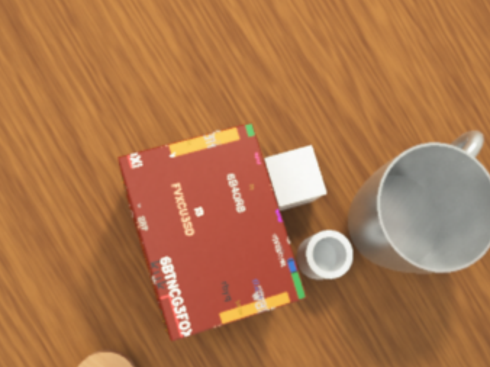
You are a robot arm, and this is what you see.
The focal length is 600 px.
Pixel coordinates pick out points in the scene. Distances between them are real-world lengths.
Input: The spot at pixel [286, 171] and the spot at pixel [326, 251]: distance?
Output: About 67 millimeters.
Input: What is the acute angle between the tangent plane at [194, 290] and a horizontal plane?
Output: About 0°.
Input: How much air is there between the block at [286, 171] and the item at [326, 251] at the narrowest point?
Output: About 24 millimeters.
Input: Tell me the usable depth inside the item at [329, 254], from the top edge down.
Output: About 23 millimeters.
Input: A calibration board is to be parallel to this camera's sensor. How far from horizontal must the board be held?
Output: About 14°.
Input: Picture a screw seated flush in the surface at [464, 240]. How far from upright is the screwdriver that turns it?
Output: About 86°.
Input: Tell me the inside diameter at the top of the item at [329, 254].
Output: About 24 millimeters.
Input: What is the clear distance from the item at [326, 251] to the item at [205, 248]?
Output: About 24 millimeters.
